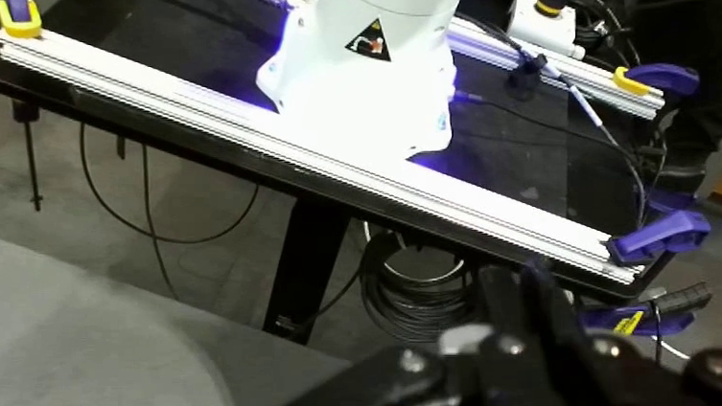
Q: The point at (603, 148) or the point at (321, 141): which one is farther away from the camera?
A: the point at (603, 148)
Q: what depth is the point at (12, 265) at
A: 15.1 inches
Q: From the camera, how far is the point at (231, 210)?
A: 62.0 inches
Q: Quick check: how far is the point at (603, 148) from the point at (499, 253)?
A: 8.2 inches
